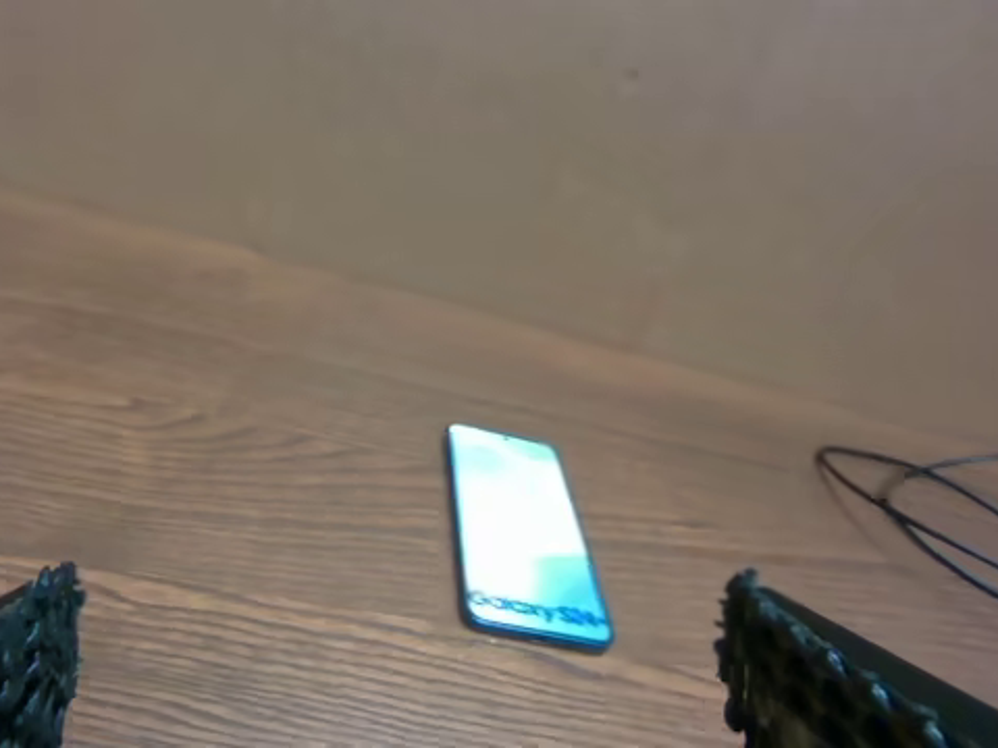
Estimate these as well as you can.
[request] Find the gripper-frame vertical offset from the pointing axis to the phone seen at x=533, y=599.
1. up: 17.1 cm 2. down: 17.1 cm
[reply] 2.
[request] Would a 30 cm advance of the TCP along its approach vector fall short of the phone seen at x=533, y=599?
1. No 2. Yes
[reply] 1.
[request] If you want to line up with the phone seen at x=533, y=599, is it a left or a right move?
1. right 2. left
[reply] 1.
